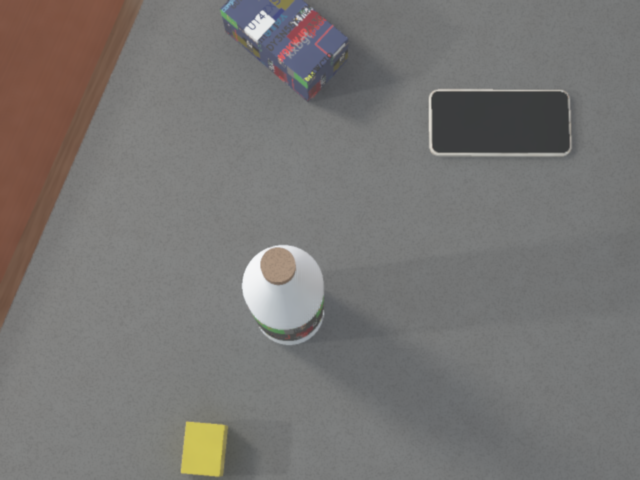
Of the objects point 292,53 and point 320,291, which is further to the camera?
point 292,53

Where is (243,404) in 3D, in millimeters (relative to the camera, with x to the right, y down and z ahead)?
(-83, 178, 1218)

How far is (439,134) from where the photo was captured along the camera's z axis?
49.83 inches

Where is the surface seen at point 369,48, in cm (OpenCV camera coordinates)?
(5.7, -22.0, 129.4)

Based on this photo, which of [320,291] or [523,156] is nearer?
[320,291]

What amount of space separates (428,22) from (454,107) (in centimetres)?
10.9

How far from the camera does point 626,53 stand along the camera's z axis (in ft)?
4.235

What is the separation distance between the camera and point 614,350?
122.7cm

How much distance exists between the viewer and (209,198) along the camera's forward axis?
126.2 cm

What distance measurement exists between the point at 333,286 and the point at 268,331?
0.129m

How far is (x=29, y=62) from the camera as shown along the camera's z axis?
1688 millimetres

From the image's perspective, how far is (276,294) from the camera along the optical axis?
1003 millimetres

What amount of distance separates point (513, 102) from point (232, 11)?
0.331 m

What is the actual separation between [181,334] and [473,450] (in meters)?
0.341

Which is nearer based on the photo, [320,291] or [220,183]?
[320,291]

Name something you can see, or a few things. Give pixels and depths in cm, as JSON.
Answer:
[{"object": "bottle", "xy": [285, 294], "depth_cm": 100.3}, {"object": "box", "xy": [288, 41], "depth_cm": 122.2}]

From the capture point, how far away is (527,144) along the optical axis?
1.263 metres

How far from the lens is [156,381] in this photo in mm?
1224
